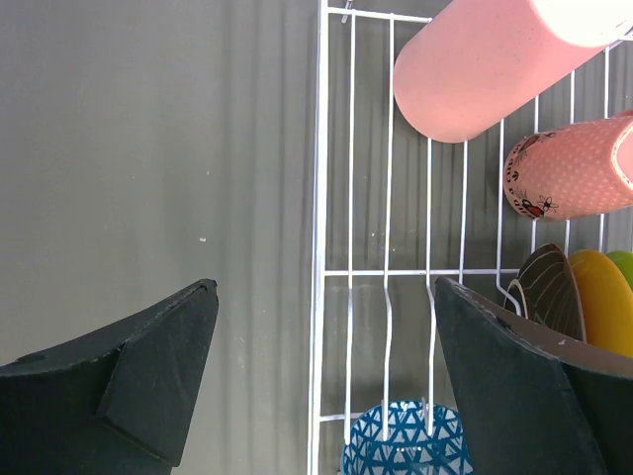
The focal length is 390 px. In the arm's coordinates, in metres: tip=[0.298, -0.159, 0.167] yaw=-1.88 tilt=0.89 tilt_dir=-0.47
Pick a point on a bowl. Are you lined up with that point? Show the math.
Bowl: at (406, 439)
Where the gripper would land, going straight down: (289, 264)
Offset right in the picture: about 0.085 m
Offset up in the picture: about -0.132 m
Picture right, in the arm's axes = (cos(yaw), sin(yaw)) = (cos(-1.88), sin(-1.88)) = (-0.304, -0.953)
Picture up, in the arm's axes = (-sin(yaw), cos(yaw)) = (0.953, -0.304)
Move = offset right * picture right + offset up * picture up = 0.085 * (-0.304, -0.953) + (-0.132) * (0.953, -0.304) = (-0.152, -0.041) m
New position = tip + move = (0.298, -0.159) + (-0.152, -0.041) = (0.146, -0.200) m
Length of the move = sqrt((-0.152)^2 + (-0.041)^2) = 0.157 m
Lined up (within 0.02 m)? 0.157 >= 0.02, so no
